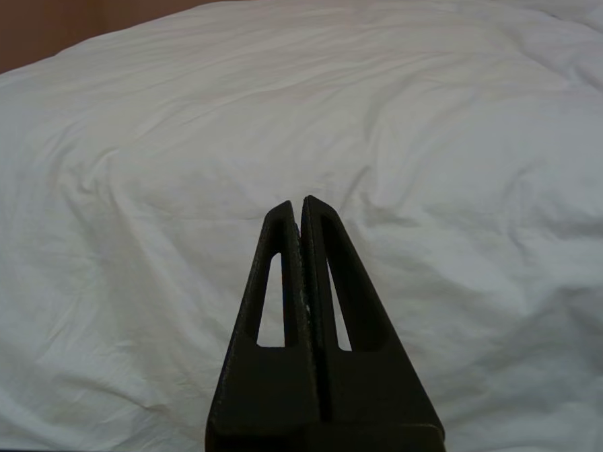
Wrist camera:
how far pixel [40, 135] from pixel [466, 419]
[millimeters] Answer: Approx. 578 mm.
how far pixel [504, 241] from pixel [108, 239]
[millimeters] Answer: Approx. 414 mm.
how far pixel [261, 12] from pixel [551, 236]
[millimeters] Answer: Approx. 1188 mm.
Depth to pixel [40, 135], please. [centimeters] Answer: Approx. 50.3 cm.
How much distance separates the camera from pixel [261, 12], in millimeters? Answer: Approx. 1357 mm.
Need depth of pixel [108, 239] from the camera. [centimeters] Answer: Approx. 46.6 cm.
